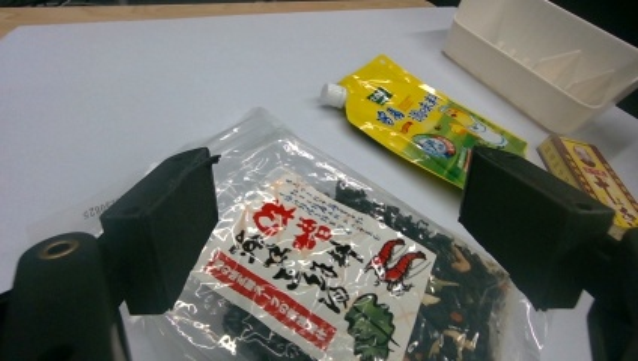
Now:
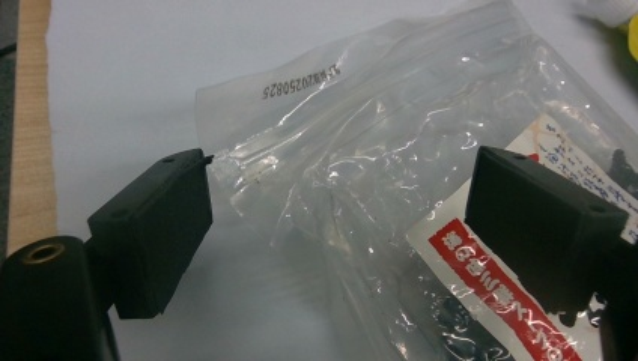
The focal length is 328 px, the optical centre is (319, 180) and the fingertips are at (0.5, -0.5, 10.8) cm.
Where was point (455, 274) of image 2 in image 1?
[216, 279]
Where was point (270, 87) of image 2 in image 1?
[88, 211]
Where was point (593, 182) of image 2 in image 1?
[318, 204]
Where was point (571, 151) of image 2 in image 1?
[303, 190]
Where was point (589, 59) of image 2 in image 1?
[331, 129]
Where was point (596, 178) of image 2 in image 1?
[321, 201]
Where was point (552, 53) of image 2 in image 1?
[293, 136]
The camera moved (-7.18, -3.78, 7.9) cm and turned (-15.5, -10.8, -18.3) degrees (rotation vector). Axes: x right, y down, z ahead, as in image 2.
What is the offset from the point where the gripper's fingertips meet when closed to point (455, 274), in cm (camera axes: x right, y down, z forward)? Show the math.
Same point in image 1: (216, 279)
Lens distortion: small
Corrected for the turn = (216, 279) rotated by (15.5, 10.8, 18.3) degrees = (272, 162)
Parallax in x = 272 - 455 = -183 px
Pixels from centre = 272 - 319 = -47 px
Depth = (focal length * move right - pixels from centre * move ahead) / parallax = (328 * (-7.18) - (-47) * 7.9) / (-183) = (-2355.04 - (-371.3)) / (-183) = -1983.74 / (-183) = 10.8 cm
Right of the camera = (x - centre x) * depth / focal length = (455 - 319) * 10.8 / 328 = 4.5 cm
Down from the camera = (y - centre y) * depth / focal length = (274 - 180) * 10.8 / 328 = 3.1 cm
From the fingertips = (right, down, depth) - fingertips = (4.5, 3.1, 10.8) - (0.5, -0.5, 10.8) = (4.0, 3.6, 0.0) cm
Is that point where the fingertips would close? no
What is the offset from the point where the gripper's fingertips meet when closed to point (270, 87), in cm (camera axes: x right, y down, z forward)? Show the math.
Same point in image 1: (88, 211)
Lens distortion: small
Corrected for the turn = (88, 211) rotated by (15.5, 10.8, 18.3) degrees = (179, 64)
Parallax in x = 179 - 270 = -91 px
Pixels from centre = 179 - 319 = -140 px
Depth = (focal length * move right - pixels from centre * move ahead) / parallax = (328 * (-7.18) - (-140) * 7.9) / (-91) = (-2355.04 - (-1106)) / (-91) = -1249.04 / (-91) = 13.7 cm
Right of the camera = (x - centre x) * depth / focal length = (270 - 319) * 13.7 / 328 = -2.0 cm
Down from the camera = (y - centre y) * depth / focal length = (87 - 180) * 13.7 / 328 = -3.9 cm
From the fingertips = (right, down, depth) - fingertips = (-2.0, -3.9, 13.7) - (0.5, -0.5, 10.8) = (-2.5, -3.4, 2.9) cm
Is that point where the fingertips would close? no
